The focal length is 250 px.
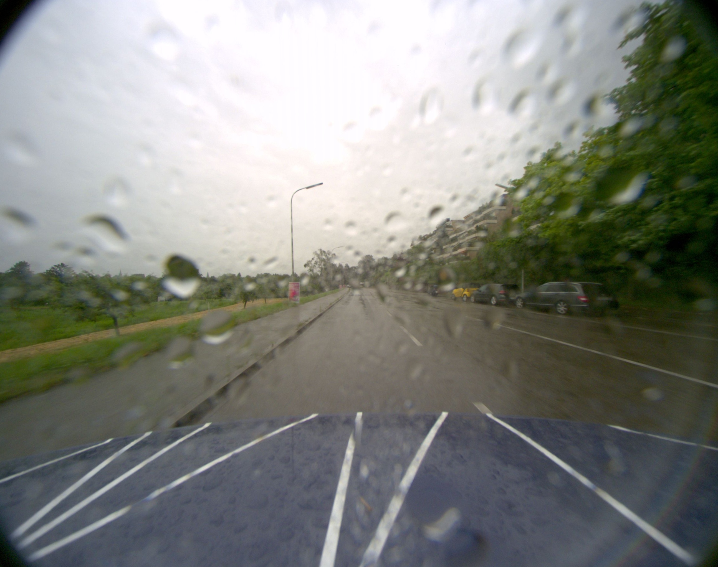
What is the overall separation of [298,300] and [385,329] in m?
11.1

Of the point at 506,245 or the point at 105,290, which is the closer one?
the point at 105,290

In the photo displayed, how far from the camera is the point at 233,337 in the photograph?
770 cm

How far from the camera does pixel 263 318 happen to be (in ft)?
37.8

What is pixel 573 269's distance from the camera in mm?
17916

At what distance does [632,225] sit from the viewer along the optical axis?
903cm

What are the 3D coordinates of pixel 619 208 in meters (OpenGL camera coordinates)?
(9.52, 2.73, -9.20)

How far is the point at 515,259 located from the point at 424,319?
1280 centimetres

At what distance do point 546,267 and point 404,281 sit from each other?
39352 millimetres

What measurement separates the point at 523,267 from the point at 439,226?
58596 mm

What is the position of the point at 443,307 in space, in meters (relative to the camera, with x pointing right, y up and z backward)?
(5.44, -1.54, -16.20)

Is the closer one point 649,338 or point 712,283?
point 649,338

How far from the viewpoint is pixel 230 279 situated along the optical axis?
3126 inches

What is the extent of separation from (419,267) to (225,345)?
148ft

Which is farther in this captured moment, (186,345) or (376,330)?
(376,330)

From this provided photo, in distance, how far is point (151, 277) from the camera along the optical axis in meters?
18.9

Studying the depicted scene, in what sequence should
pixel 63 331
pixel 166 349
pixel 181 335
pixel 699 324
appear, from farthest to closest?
pixel 63 331
pixel 699 324
pixel 181 335
pixel 166 349

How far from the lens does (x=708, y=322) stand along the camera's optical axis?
8.83 meters

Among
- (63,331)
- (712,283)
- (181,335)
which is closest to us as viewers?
(181,335)

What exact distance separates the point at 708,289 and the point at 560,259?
660 cm

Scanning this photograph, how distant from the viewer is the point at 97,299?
17.4 metres

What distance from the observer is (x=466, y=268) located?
1064 inches

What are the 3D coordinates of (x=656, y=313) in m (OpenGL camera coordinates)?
(13.23, -1.35, -11.12)
